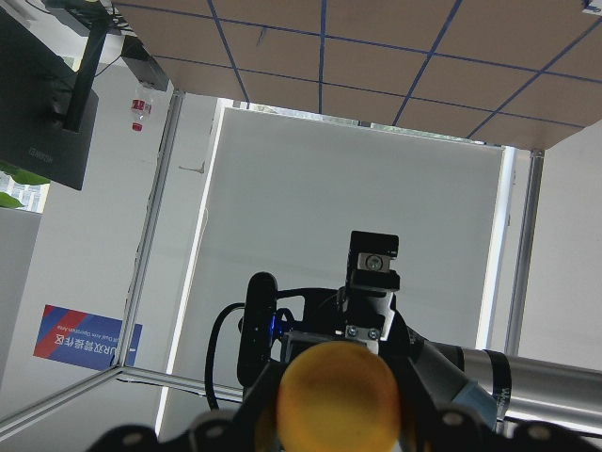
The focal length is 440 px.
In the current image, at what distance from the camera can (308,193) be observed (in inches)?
98.74

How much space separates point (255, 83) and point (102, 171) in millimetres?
1594

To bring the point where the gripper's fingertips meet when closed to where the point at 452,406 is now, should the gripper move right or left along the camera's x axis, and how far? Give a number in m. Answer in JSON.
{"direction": "right", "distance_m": 0.029}

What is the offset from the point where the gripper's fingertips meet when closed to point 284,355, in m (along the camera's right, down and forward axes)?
(-0.025, 0.035, 0.154)

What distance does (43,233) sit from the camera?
97.50 inches

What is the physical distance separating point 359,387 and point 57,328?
107.18 inches

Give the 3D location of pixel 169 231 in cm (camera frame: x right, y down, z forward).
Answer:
(-76.5, 2.9, 251.3)

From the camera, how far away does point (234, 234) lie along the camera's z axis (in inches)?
98.79

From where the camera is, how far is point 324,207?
98.29 inches

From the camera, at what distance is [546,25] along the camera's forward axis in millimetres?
787

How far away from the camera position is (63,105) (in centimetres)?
121.4

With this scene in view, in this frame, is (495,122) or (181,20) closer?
(181,20)

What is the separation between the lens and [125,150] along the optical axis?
2.501m

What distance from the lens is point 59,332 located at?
2.421m

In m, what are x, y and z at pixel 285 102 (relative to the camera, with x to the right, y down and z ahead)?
(-0.055, -0.389, 1.375)

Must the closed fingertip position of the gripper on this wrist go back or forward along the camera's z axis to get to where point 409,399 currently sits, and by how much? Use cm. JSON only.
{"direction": "back", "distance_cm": 3.0}

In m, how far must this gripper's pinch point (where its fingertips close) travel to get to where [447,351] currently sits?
0.432

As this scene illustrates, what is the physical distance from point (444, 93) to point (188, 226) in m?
1.754

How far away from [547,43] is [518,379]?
658 mm

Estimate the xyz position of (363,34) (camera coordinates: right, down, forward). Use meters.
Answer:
(0.128, -0.404, 0.923)

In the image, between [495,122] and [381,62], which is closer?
[381,62]

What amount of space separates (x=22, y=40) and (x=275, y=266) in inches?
66.23

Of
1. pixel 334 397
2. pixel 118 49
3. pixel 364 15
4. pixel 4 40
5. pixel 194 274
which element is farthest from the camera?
pixel 194 274

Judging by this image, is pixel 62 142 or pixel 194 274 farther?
pixel 194 274

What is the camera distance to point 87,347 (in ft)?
7.905

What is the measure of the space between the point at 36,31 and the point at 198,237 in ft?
4.448

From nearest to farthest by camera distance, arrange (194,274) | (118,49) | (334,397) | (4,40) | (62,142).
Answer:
(334,397)
(4,40)
(62,142)
(118,49)
(194,274)
